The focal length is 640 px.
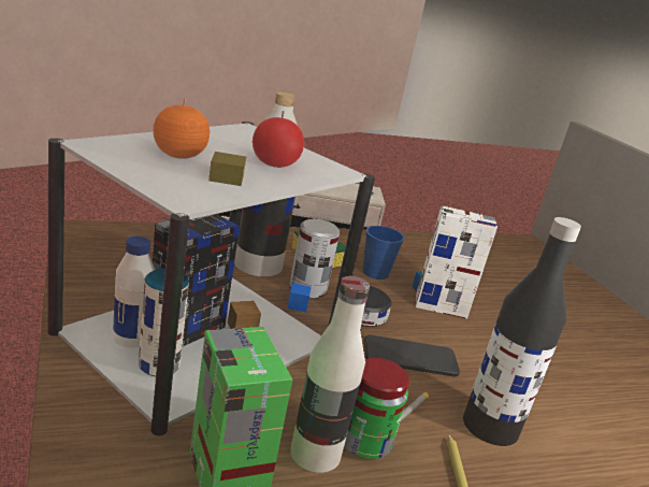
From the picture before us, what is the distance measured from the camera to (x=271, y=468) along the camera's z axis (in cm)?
64.4

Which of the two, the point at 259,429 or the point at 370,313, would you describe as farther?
the point at 370,313

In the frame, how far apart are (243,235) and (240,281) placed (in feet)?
0.257

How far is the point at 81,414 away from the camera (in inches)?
28.98

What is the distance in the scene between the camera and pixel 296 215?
2.716 m

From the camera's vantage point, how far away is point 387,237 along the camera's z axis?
47.77 inches

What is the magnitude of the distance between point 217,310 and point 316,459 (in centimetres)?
28.3

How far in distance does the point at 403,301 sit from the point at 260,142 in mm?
469

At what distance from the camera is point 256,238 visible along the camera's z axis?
3.567 feet

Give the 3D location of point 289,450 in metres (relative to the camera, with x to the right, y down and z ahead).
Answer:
(-0.041, 0.243, 0.746)

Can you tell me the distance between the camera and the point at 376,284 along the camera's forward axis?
3.846 ft

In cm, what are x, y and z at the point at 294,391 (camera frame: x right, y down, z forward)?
(-3.9, 19.7, 84.7)

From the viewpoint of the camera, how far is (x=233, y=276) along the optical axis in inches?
43.23

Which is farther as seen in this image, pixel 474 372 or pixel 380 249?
pixel 380 249

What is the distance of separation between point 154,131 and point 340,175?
0.239 meters

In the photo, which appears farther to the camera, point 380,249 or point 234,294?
point 380,249

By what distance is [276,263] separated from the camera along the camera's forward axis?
112.2 centimetres
